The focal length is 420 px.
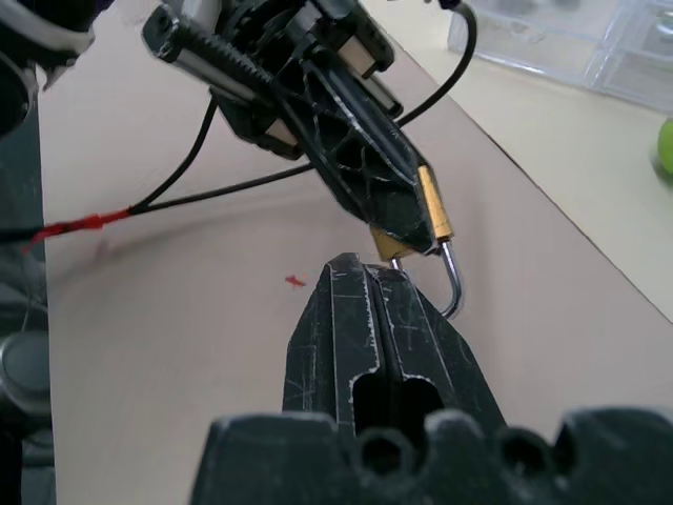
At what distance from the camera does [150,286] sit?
294 millimetres

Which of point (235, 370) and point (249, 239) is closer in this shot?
point (235, 370)

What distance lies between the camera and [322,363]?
0.211 ft

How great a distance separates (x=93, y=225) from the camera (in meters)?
0.312

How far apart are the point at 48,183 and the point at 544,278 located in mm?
399

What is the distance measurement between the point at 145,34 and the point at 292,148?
0.206 ft

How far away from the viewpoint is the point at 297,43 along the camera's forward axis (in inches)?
5.20

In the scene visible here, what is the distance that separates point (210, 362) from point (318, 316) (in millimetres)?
212

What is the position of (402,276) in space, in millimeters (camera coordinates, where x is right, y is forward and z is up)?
(14, 83, -5)

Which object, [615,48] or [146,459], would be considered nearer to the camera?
[146,459]

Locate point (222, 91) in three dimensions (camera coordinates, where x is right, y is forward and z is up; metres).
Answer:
(-0.036, 0.139, 0.054)

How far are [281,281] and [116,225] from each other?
0.142 meters

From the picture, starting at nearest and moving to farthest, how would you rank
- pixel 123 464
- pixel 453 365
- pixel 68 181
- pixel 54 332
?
pixel 453 365
pixel 123 464
pixel 54 332
pixel 68 181

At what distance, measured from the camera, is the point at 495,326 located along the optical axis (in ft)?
0.896

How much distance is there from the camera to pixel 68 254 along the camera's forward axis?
12.30 inches

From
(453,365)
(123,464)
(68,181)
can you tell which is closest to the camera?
(453,365)

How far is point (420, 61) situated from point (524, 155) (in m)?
0.160

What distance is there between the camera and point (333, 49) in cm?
13.4

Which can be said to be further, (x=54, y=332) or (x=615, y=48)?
(x=615, y=48)

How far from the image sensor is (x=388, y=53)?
14.7 centimetres

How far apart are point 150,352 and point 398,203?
0.218 metres

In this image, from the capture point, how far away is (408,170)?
0.115 m

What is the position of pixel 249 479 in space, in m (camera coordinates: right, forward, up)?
(-0.009, 0.044, -0.024)
